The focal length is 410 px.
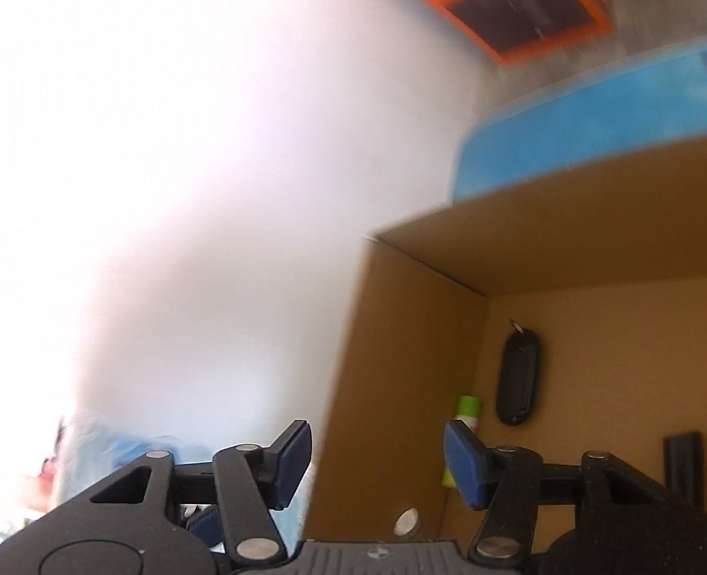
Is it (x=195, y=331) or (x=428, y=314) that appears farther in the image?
(x=195, y=331)

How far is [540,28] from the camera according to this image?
35.25 inches

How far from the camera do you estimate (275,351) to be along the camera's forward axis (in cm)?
80.0

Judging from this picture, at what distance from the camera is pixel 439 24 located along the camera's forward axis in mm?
1078

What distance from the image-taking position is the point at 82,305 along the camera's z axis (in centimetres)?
61.1

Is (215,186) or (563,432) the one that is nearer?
(563,432)

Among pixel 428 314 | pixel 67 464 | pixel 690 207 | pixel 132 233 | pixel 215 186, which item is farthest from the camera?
pixel 215 186

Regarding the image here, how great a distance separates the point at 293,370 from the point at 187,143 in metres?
0.502

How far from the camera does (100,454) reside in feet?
1.387

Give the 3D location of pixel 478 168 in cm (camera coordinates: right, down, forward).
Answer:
(11.5, -11.4, 36.4)

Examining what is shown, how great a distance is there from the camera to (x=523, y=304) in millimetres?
262

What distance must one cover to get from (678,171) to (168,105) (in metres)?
0.822

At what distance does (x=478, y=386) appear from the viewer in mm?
271

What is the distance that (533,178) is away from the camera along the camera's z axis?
0.150 metres

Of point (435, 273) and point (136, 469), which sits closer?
point (136, 469)

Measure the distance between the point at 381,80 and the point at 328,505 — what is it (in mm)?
999

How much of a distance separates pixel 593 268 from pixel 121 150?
762 mm

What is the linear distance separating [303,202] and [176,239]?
0.274 m

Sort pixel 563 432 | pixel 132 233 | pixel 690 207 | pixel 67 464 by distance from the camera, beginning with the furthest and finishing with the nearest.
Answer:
pixel 132 233
pixel 67 464
pixel 563 432
pixel 690 207

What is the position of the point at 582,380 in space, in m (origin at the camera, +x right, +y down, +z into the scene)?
(0.131, 0.051, 0.205)

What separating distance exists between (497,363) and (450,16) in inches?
44.11

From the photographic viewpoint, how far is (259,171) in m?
0.796

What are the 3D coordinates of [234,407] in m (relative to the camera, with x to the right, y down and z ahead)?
(-0.231, 0.227, 0.747)
